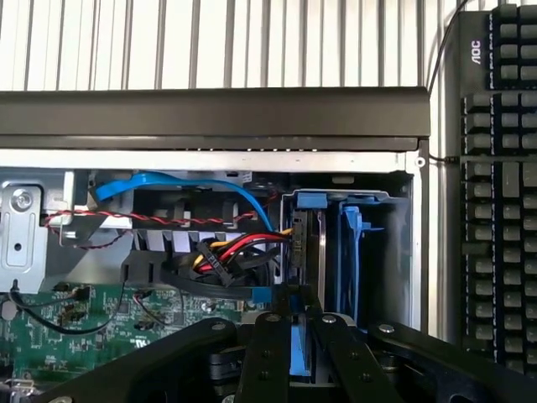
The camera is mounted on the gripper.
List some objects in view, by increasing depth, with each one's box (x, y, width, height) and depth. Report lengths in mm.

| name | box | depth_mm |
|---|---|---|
| blue plastic drive bracket | [296, 191, 32, 18] | 180 |
| blue plastic drive bracket | [343, 207, 20, 116] | 200 |
| black keyboard | [457, 5, 80, 371] | 301 |
| black power cable | [427, 0, 45, 164] | 322 |
| green circuit board | [0, 285, 248, 99] | 341 |

